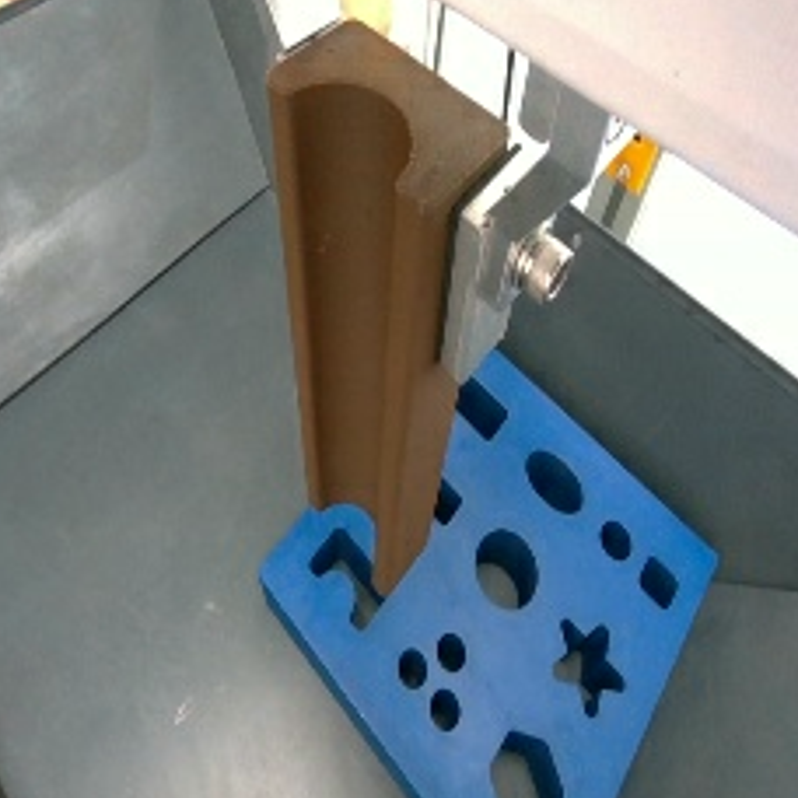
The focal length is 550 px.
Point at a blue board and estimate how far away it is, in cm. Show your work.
Position in the image: (544, 617)
Edge pixels: (376, 749), (628, 477)
Size in the image = √((628 − 376)² + (749 − 477)²) = 371 px
Real size ≈ 23.2 cm
Distance = focal length × real size ÷ size in the image = 550 × 23.2 ÷ 371 = 34.4 cm
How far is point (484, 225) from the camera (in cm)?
10.2
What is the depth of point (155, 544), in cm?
42.3
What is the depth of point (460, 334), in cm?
12.2
